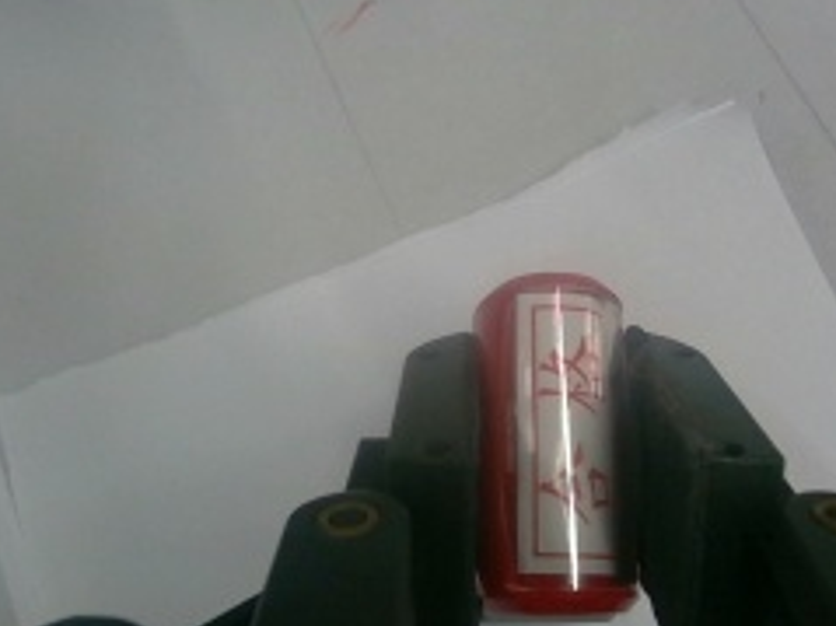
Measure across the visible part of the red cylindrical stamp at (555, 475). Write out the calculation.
Real size: about 4.1 cm
Endpoints: (553, 274), (558, 613)
Size in the image = sqrt((558 - 553)^2 + (613 - 274)^2) = 339 px
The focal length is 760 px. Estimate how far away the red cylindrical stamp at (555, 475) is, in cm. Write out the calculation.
Distance = focal length * real size / size in the image = 760 * 4.1 / 339 = 9.2 cm
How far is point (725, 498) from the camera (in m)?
0.073
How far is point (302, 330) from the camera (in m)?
0.143
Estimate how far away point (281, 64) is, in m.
0.164
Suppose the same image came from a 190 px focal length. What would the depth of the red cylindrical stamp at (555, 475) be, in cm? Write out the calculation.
Distance = focal length * real size / size in the image = 190 * 4.1 / 339 = 2.3 cm
